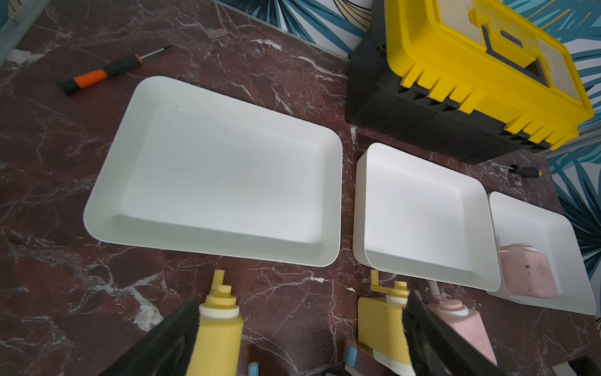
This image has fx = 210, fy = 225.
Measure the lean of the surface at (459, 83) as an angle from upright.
25 deg
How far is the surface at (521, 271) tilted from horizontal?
82 deg
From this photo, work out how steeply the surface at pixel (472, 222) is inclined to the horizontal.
76 deg
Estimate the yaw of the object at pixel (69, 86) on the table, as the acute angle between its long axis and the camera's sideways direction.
42 deg
